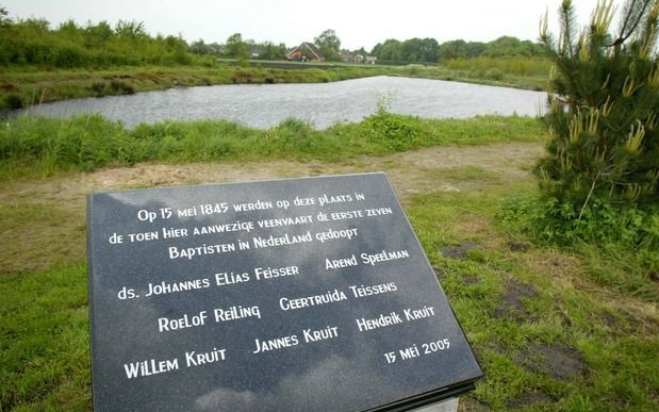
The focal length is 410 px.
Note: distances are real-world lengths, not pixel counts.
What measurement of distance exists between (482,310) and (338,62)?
5738 centimetres

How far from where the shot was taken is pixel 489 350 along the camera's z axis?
9.86ft

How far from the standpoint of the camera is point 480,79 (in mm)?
40380

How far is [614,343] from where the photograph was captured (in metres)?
3.08

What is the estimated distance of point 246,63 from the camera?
3824 centimetres

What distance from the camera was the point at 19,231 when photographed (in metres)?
4.75

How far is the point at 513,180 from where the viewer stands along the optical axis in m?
7.71

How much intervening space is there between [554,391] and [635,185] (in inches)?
111

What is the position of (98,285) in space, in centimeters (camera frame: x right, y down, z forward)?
(-86, 30, 155)

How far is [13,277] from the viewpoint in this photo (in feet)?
12.5

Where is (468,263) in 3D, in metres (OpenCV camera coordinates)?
(1.43, 0.59, 4.22)

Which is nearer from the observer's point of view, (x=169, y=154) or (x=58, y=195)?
(x=58, y=195)

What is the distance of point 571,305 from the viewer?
3552 mm

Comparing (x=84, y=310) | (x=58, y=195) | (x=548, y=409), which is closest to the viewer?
(x=548, y=409)

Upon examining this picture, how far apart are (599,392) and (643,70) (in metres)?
3.36

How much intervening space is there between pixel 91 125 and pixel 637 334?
30.7ft

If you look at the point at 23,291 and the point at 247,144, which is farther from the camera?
the point at 247,144

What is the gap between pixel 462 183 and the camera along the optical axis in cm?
740

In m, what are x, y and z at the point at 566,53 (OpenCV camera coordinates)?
(2.60, -1.67, 4.51)

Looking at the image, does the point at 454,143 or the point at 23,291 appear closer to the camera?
the point at 23,291

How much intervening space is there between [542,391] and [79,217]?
17.3 feet

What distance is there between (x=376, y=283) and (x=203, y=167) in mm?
6219

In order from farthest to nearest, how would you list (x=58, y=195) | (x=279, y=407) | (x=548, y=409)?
(x=58, y=195), (x=548, y=409), (x=279, y=407)
